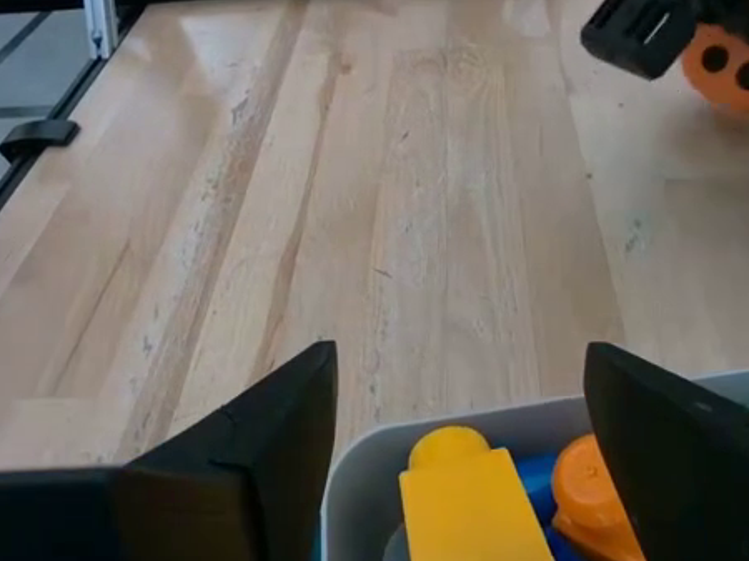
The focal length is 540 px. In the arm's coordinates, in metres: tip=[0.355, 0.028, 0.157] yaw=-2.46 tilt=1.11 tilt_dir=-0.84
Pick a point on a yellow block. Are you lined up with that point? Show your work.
Yellow block: pixel (458, 486)
Going straight down, the gripper lands at: (471, 465)
Gap right in the picture ~ -0.004 m
Gap up in the picture ~ -0.005 m
Picture right, in the arm's axes = (cos(yaw), sin(yaw)) = (cos(-2.46), sin(-2.46)) = (-0.777, -0.630)
Picture up, in the arm's axes = (-sin(yaw), cos(yaw)) = (0.630, -0.777)
Move = gap right * picture right + gap up * picture up = -0.004 * (-0.777, -0.630) + (-0.005) * (0.630, -0.777) = (0.000, 0.006) m
New position = tip + move = (0.355, 0.028) + (0.000, 0.006) = (0.355, 0.034) m
Length of the move = sqrt(0.000**2 + 0.006**2) = 0.006 m
Lined up (within 0.02 m)? 0.006 < 0.02, so yes
